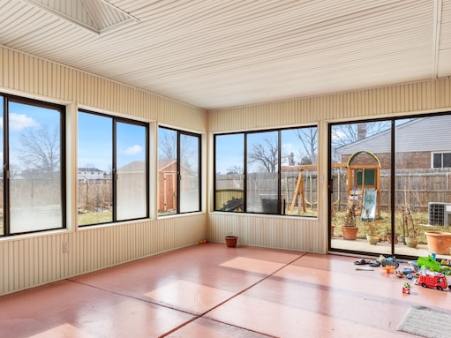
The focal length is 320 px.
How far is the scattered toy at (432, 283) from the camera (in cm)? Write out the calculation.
Edge pixels: (417, 282), (447, 282)
Physical size ≈ 39.1 cm
Size in pixels = 447 - 417 = 30 px
Distance = focal length · physical size / size in pixels = 320 · 39.1 / 30 = 417.1 cm
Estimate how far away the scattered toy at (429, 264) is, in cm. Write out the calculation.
Edge pixels: (417, 259), (440, 266)
Physical size ≈ 36.7 cm
Size in pixels = √((440 - 417)² + (266 - 259)²) = 24 px
Distance = focal length · physical size / size in pixels = 320 · 36.7 / 24 = 489.3 cm
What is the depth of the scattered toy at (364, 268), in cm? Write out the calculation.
Edge pixels: (354, 268), (374, 269)
Physical size ≈ 30.6 cm
Size in pixels = √((374 - 354)² + (269 - 268)²) = 20 px
Distance = focal length · physical size / size in pixels = 320 · 30.6 / 20 = 489.6 cm
